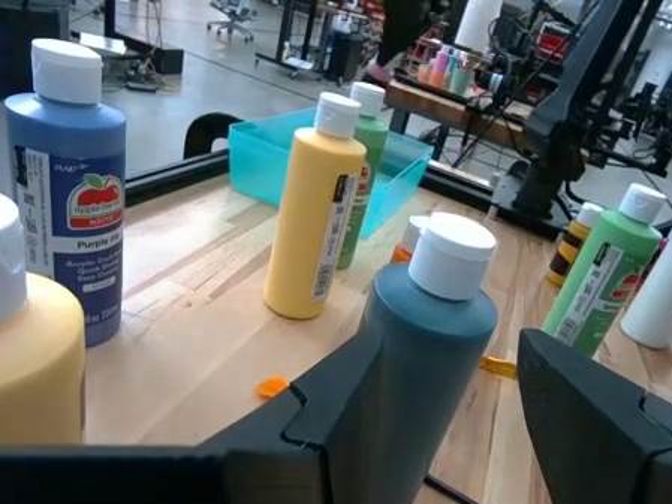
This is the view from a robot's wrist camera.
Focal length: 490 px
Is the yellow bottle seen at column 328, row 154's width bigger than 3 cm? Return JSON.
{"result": true}
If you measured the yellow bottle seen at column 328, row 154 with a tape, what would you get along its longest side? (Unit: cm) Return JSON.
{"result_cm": 17.5}
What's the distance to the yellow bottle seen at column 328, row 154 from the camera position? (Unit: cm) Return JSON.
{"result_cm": 32.7}
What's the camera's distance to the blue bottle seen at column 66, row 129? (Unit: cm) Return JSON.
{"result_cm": 23.7}
